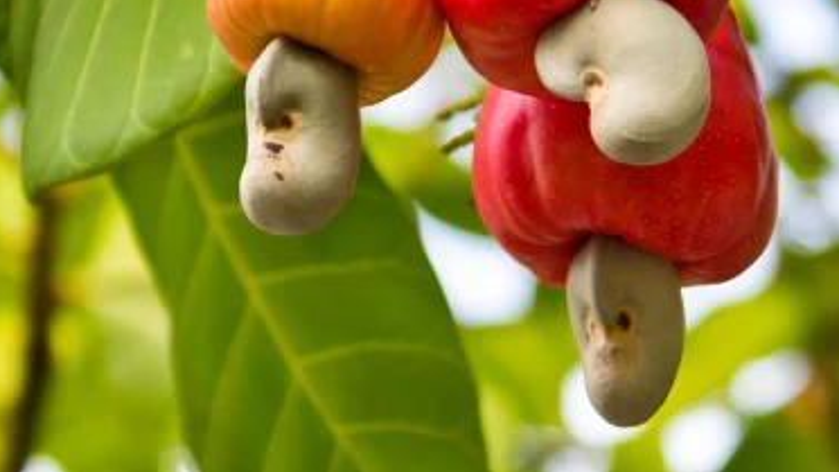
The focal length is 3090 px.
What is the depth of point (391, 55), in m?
0.681
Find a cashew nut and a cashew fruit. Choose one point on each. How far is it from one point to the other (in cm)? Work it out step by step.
Cashew nut: pixel (298, 138), depth ≈ 66.9 cm
Cashew fruit: pixel (630, 220), depth ≈ 71.9 cm
Gap in the image plane ≈ 7.8 cm
Depth gap = 71.9 - 66.9 = 5.0 cm
Distance = sqrt(gap in the image plane^2 + depth gap^2) = sqrt(7.8^2 + 5.0^2) = 9.3 cm
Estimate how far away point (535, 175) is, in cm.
72.5
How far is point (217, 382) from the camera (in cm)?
97.9
